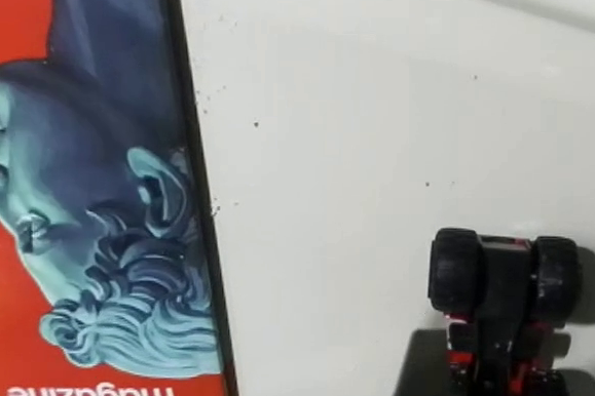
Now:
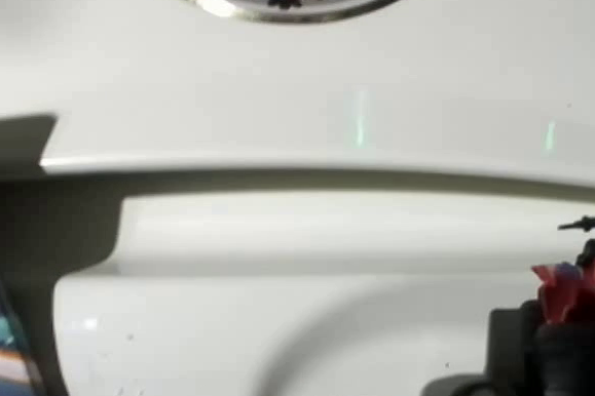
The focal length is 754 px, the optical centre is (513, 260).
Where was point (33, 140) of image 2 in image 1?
out of view
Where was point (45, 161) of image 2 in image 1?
out of view
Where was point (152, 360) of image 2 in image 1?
out of view
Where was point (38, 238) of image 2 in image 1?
out of view
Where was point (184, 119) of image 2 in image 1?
out of view
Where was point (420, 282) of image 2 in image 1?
[472, 0]
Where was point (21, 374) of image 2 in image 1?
out of view
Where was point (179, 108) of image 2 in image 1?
out of view
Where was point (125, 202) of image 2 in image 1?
out of view
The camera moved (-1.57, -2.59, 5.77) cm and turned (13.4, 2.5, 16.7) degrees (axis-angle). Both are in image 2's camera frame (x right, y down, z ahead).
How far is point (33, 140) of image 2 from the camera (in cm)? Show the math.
Same point in image 1: out of view, so can't triangulate
Estimated depth ≈ 21.2 cm
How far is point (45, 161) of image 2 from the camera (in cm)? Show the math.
Same point in image 1: out of view, so can't triangulate
Estimated depth ≈ 21.0 cm
